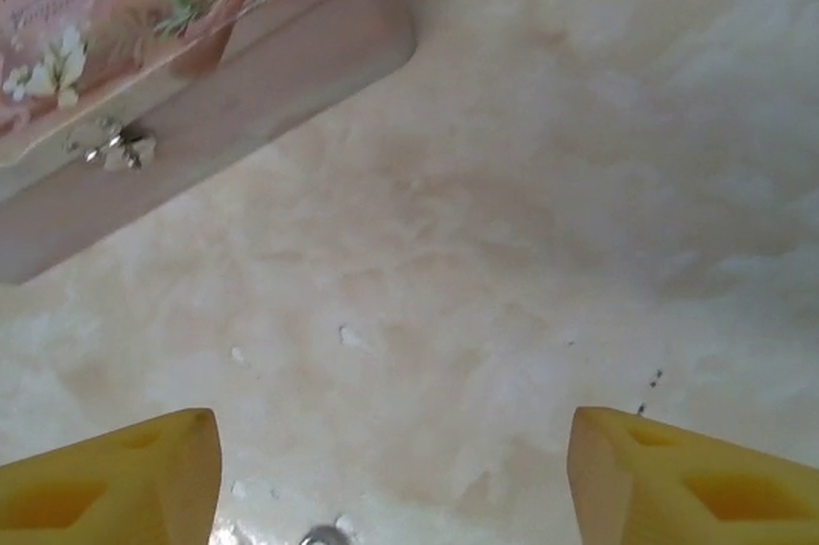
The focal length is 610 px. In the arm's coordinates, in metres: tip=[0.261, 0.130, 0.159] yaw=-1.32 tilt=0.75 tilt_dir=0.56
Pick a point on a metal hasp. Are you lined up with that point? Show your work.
Metal hasp: at (331, 538)
Where the gripper would land if lowered vertically: (497, 397)
Error right in the picture ≈ -0.067 m
Error up in the picture ≈ -0.054 m
Picture right, in the arm's axes = (cos(yaw), sin(yaw)) = (cos(-1.32), sin(-1.32)) = (0.248, -0.969)
Picture up, in the arm's axes = (-sin(yaw), cos(yaw)) = (0.969, 0.248)
Move = error right · picture right + error up · picture up = -0.067 · (0.248, -0.969) + (-0.054) · (0.969, 0.248) = (-0.069, 0.052) m
New position = tip + move = (0.261, 0.130) + (-0.069, 0.052) = (0.192, 0.182) m
Length of the move = √((-0.069)² + 0.052²) = 0.086 m
Lined up (within 0.02 m)? 0.086 ≥ 0.02, so no
